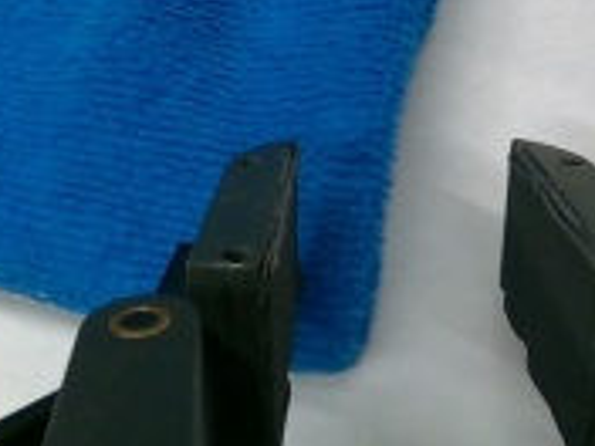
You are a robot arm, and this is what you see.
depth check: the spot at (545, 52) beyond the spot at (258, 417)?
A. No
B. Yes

B

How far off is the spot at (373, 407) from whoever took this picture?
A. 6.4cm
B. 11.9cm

B

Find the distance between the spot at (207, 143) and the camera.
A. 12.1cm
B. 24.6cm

A

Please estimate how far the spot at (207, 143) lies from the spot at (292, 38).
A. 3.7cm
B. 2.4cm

B

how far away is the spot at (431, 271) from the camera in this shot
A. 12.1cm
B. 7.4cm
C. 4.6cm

A

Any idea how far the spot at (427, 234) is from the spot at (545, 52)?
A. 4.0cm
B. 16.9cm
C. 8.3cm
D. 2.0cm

A

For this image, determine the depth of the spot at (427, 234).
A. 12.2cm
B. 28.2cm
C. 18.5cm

A

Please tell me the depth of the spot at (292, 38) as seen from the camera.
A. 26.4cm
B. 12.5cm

B

